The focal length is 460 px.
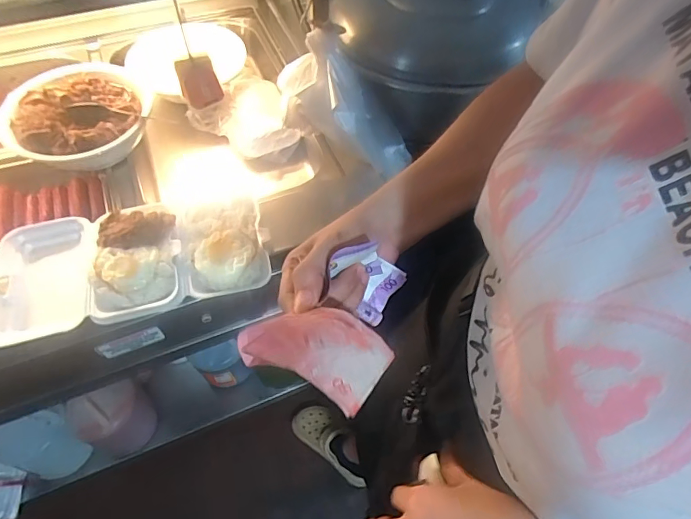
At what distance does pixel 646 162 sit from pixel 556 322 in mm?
81

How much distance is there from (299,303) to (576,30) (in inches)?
11.00

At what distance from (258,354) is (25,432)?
979mm

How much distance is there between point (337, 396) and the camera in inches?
10.06

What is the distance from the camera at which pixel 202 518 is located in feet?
3.842

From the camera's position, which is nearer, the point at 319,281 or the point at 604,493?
the point at 604,493

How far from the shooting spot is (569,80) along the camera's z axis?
0.786 ft

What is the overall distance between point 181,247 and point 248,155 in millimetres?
272

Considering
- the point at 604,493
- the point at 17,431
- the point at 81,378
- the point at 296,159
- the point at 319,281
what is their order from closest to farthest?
1. the point at 604,493
2. the point at 319,281
3. the point at 81,378
4. the point at 296,159
5. the point at 17,431

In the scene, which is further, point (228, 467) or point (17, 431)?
point (228, 467)

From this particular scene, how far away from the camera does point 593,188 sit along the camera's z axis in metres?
0.211

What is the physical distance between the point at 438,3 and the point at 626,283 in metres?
0.718

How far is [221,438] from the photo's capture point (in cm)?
123.0

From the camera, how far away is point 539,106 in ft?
0.823

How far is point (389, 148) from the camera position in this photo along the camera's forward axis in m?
0.813

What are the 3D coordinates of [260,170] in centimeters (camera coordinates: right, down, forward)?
(-16.1, -16.9, 87.3)

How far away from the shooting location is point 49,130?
0.664 m

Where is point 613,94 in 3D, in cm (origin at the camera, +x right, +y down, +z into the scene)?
(13.1, -8.0, 21.7)

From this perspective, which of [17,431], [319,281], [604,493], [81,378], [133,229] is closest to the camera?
[604,493]

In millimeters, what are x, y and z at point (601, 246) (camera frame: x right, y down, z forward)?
(115, -6, 202)

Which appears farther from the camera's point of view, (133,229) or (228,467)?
(228,467)

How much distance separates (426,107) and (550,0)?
1.610 feet

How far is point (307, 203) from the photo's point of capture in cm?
74.7
